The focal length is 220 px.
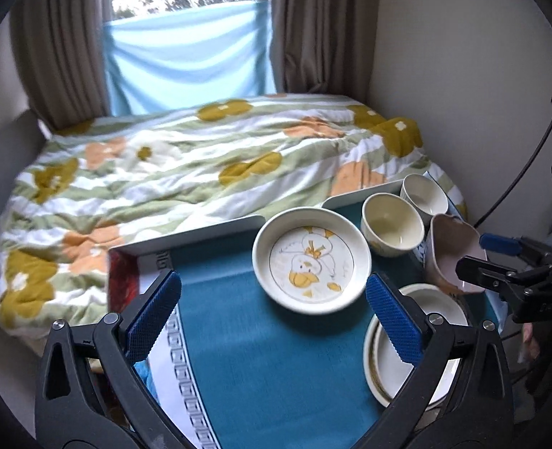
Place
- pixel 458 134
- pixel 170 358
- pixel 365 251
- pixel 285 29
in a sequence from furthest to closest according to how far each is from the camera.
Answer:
pixel 285 29 → pixel 458 134 → pixel 365 251 → pixel 170 358

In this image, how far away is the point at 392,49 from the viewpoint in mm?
855

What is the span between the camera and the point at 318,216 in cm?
38.0

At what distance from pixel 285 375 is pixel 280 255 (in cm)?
18.7

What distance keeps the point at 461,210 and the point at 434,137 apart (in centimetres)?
44.0

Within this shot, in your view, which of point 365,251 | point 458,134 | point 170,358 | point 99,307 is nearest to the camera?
point 170,358

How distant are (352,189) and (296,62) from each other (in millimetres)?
942

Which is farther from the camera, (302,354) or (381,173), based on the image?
(381,173)

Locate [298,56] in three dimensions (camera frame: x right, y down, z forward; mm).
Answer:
(136, -994, 1042)

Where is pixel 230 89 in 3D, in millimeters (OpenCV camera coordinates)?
(-286, -846, 1189)

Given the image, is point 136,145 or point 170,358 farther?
point 136,145

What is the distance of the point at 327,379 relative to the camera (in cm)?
24.4

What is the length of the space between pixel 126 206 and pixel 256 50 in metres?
1.160

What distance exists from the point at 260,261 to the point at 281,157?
1.584 ft

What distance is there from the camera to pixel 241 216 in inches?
24.96

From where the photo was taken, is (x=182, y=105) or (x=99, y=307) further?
(x=182, y=105)

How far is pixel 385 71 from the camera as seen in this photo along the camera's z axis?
0.989 metres

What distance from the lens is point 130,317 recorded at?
2.81 inches

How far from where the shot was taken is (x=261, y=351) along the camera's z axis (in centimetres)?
26.9

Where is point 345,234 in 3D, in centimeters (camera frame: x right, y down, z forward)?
(11.8, 1.8, 36.7)

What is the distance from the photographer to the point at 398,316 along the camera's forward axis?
8.2 cm

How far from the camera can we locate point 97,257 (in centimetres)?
52.6

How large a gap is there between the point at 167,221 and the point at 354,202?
0.549m
